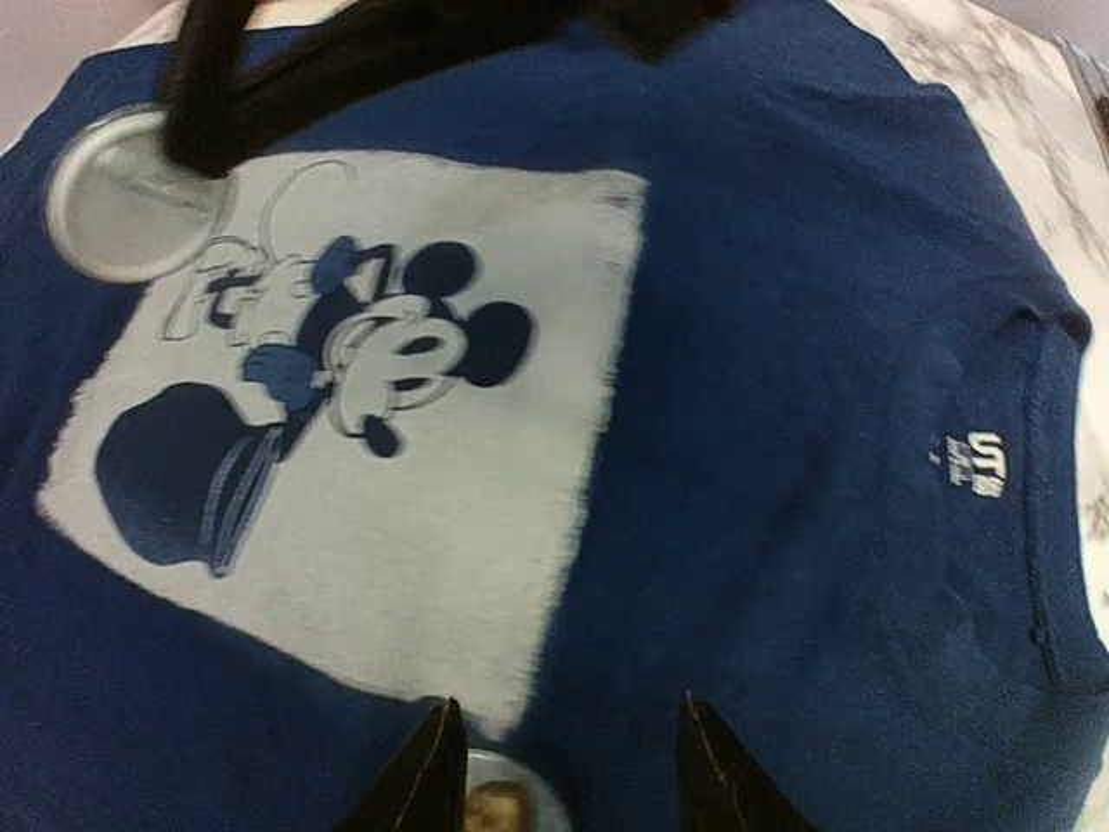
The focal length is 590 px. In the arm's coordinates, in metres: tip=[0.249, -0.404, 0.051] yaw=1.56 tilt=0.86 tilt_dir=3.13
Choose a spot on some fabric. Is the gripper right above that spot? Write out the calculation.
Fabric: at (749, 463)
Where the gripper would land: (570, 718)
Gap right in the image ≈ 0.048 m
Gap up in the image ≈ 0.063 m
Image right, in the arm's axes = (cos(yaw), sin(yaw)) = (cos(1.56), sin(1.56)) = (0.011, 1.000)
Image up, in the arm's axes = (-sin(yaw), cos(yaw)) = (-1.000, 0.011)
Move = gap right × image right + gap up × image up = 0.048 × (0.011, 1.000) + 0.063 × (-1.000, 0.011) = (-0.062, 0.049) m
Target = tip + move = (0.249, -0.404) + (-0.062, 0.049) = (0.187, -0.355) m
Distance to move = √((-0.062)² + 0.049²) = 0.079 m
Lined up (within 0.02 m)? 0.079 ≥ 0.02, so no
